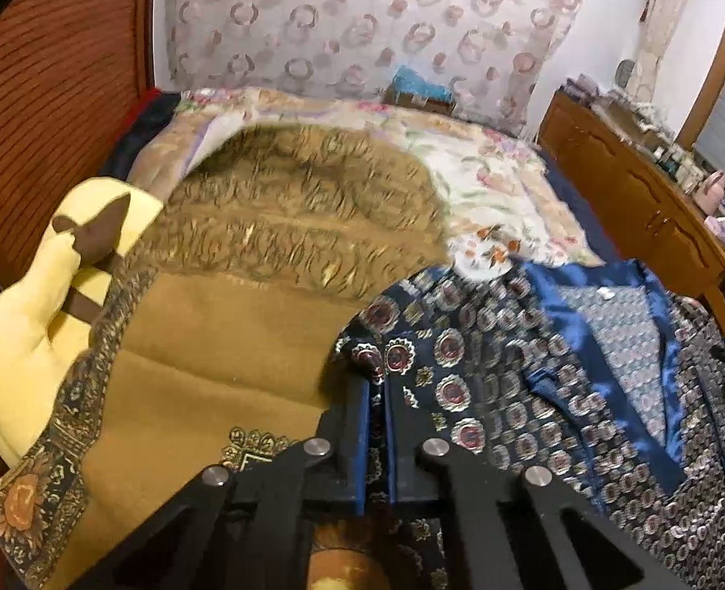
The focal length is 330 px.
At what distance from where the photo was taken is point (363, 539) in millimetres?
89

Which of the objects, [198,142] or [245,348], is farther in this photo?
[198,142]

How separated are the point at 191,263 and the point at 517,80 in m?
2.116

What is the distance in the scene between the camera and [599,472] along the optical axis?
155 mm

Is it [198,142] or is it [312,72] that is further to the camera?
[312,72]

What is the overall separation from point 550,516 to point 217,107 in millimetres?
1133

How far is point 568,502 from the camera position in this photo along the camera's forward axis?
0.048 m

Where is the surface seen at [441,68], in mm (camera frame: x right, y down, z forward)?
(426, -1280, 1508)

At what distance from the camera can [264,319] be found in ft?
0.438

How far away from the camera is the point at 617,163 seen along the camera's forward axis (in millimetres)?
1211

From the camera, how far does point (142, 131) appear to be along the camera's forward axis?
0.655 metres

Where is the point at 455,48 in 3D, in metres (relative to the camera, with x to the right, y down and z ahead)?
(0.497, -1.374, 1.408)

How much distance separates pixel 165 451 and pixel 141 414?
0.017m

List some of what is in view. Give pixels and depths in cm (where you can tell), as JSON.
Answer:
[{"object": "shiny blue collar", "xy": [584, 363], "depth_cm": 20.5}, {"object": "yellow plush toy", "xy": [32, 316]}]

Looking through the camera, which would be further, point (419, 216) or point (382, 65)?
point (382, 65)

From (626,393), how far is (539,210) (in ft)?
2.686

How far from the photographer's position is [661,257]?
99.1 cm

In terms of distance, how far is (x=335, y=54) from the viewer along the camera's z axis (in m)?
1.426
